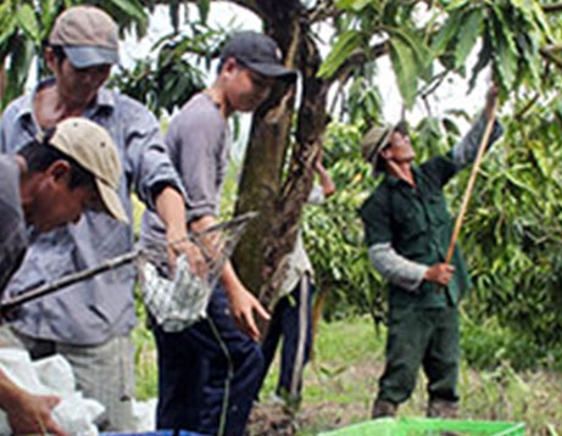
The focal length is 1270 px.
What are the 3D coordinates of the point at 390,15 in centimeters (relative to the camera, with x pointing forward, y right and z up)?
(363, 31, 58)

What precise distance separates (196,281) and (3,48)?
0.92 meters

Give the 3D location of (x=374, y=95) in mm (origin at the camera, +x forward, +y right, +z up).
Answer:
(6439, 473, 617)

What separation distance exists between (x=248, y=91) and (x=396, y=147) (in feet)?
4.51

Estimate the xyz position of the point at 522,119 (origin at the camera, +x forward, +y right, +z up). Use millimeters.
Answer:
(6245, 1179, 478)

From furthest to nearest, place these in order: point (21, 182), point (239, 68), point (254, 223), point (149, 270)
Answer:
point (254, 223)
point (239, 68)
point (149, 270)
point (21, 182)

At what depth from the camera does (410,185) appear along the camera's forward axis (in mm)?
5554

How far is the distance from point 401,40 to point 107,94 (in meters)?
0.91

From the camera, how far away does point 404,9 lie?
3.68 meters

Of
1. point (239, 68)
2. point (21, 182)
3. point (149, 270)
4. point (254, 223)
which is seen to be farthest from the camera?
point (254, 223)

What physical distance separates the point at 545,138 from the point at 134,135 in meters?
3.02

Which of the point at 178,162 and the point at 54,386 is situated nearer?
the point at 54,386

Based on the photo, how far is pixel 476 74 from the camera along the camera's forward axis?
359 cm

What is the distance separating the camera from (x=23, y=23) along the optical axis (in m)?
3.63

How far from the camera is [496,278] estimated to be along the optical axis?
9498mm

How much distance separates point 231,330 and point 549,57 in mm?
1883

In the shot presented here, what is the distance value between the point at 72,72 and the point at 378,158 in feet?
7.06

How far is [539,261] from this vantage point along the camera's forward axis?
830 cm

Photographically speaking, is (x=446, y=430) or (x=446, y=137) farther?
(x=446, y=137)

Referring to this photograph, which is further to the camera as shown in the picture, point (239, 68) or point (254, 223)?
point (254, 223)

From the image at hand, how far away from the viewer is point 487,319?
478 inches

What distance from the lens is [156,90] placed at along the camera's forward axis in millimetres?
5548

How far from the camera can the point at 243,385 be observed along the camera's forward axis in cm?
410
